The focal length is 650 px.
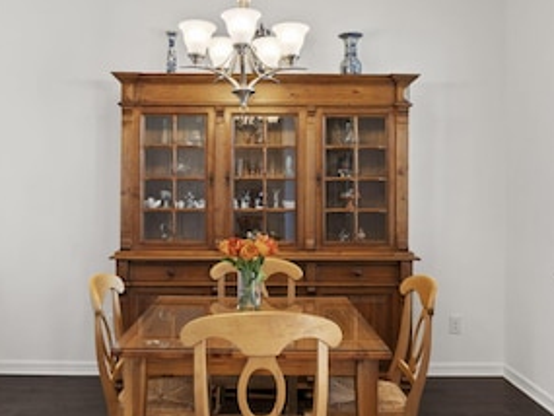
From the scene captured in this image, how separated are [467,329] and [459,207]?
0.92 meters

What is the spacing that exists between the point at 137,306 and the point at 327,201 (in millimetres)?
1486

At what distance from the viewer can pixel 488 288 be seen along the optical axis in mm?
4958

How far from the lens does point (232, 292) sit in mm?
4356

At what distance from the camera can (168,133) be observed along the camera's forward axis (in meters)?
4.53

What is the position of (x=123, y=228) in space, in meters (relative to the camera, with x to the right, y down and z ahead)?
(-1.05, 0.14, 4.43)

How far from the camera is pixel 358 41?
191 inches

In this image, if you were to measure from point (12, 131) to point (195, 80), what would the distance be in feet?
4.85

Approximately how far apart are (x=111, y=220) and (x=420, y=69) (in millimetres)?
2567

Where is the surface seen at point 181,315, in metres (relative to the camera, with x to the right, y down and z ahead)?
(-0.46, 0.52, 3.15)

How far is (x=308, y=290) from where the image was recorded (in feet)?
14.5

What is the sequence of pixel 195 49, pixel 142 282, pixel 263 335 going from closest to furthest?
pixel 263 335 < pixel 195 49 < pixel 142 282

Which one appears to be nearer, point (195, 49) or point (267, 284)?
point (195, 49)

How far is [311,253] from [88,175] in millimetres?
1764

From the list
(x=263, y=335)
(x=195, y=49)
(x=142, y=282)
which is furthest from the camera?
(x=142, y=282)

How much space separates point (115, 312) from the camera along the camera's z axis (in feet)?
9.76

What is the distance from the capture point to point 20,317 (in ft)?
15.8

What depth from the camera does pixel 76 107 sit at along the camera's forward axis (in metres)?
4.80

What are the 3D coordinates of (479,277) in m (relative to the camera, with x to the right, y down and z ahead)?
(1.50, 0.51, 4.95)

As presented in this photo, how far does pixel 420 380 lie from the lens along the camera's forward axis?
8.92ft

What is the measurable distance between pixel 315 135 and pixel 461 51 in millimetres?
1353

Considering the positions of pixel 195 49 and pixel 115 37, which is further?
pixel 115 37

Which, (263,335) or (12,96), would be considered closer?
(263,335)
